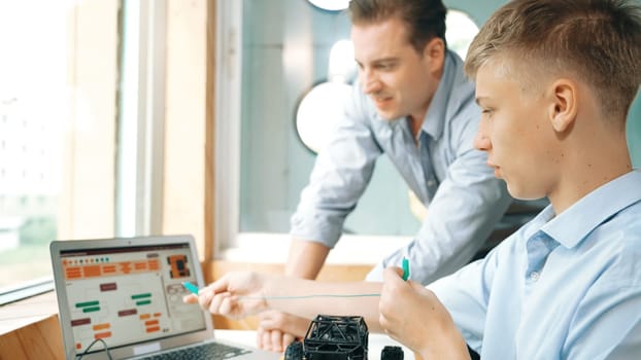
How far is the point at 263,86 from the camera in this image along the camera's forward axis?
2334mm

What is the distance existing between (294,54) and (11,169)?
110 cm

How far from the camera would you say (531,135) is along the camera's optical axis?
0.92 meters

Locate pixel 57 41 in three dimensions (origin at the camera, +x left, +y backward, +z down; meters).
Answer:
(0.63, -1.66, -0.33)

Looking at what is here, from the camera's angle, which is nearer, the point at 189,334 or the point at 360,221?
the point at 189,334

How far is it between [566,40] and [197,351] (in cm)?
85

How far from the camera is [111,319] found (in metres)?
1.23

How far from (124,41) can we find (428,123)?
94cm

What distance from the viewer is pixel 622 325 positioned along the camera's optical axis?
808 millimetres

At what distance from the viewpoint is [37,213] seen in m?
1.58

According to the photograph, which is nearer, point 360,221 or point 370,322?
point 370,322

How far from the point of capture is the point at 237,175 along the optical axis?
2.35 m

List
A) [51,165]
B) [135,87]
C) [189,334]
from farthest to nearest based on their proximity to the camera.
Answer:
[135,87]
[51,165]
[189,334]

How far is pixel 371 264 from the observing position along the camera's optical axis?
212 cm

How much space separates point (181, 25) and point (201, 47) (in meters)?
0.09

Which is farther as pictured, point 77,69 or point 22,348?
point 77,69

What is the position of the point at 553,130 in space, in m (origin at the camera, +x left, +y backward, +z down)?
(-0.31, -0.91, -0.07)

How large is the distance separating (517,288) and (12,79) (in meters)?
1.11

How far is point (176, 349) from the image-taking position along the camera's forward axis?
1.32m

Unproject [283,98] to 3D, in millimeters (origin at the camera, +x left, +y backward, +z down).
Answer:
(123, -2316, -275)

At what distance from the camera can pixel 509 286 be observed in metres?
1.06

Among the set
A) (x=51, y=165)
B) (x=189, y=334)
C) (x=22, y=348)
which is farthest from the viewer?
(x=51, y=165)

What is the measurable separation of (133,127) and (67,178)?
350mm
